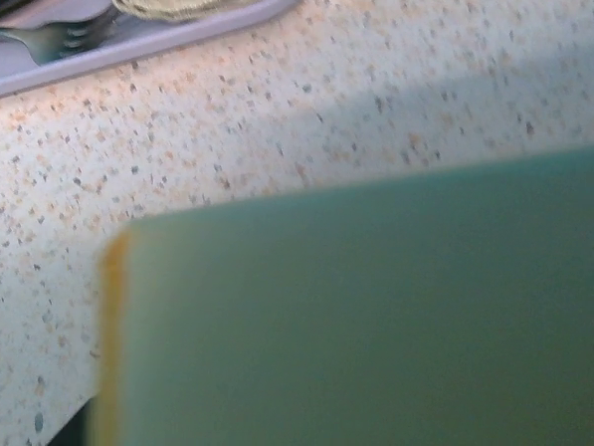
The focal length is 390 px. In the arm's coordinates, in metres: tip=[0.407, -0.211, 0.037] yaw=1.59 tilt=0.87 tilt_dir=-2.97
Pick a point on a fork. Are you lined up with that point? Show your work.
Fork: pixel (58, 38)
Where the gripper would land if lowered straight down: (296, 351)
Offset right in the picture ≈ -0.107 m
Offset up in the picture ≈ 0.131 m
Picture right, in the arm's axes = (cos(yaw), sin(yaw)) = (cos(1.59), sin(1.59)) = (-0.019, 1.000)
Picture up, in the arm's axes = (-sin(yaw), cos(yaw)) = (-1.000, -0.019)
Move = offset right * picture right + offset up * picture up = -0.107 * (-0.019, 1.000) + 0.131 * (-1.000, -0.019) = (-0.129, -0.109) m
Goal = tip + move = (0.407, -0.211) + (-0.129, -0.109) = (0.278, -0.320) m
Distance to move = sqrt((-0.129)^2 + (-0.109)^2) = 0.169 m
Lined up (within 0.02 m)? 0.169 >= 0.02, so no
